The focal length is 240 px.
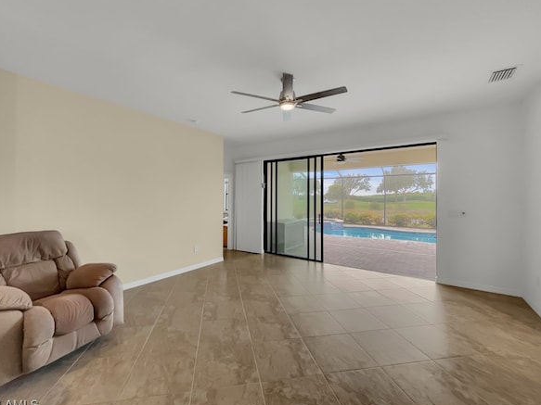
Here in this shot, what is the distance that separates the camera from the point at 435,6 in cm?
167

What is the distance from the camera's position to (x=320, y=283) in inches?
153

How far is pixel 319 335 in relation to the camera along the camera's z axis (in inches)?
94.3

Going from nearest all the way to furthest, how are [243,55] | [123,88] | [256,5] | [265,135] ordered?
[256,5] → [243,55] → [123,88] → [265,135]

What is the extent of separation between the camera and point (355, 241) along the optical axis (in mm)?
8048

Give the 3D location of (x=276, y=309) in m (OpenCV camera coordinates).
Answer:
(0.07, 1.28, 2.96)

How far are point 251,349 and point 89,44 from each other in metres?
3.01

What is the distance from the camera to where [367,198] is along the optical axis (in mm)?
11018

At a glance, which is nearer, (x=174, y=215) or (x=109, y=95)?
(x=109, y=95)

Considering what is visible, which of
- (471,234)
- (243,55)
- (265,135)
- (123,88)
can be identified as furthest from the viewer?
(265,135)

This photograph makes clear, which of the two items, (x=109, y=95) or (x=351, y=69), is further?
(x=109, y=95)

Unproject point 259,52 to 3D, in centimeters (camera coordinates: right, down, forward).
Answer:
(-10, -136, 216)

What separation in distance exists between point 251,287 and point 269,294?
1.19 ft

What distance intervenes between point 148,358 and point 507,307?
4061mm

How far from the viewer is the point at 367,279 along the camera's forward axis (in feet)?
13.5

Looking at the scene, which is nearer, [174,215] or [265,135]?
[174,215]

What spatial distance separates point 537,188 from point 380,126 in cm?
221

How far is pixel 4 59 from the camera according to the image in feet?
7.31

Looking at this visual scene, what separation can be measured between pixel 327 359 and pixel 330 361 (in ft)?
0.13

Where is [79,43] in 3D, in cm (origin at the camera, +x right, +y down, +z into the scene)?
(-165, -137, 201)

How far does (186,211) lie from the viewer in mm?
4405

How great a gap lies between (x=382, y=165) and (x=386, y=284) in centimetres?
577

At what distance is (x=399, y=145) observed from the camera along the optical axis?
13.8 ft
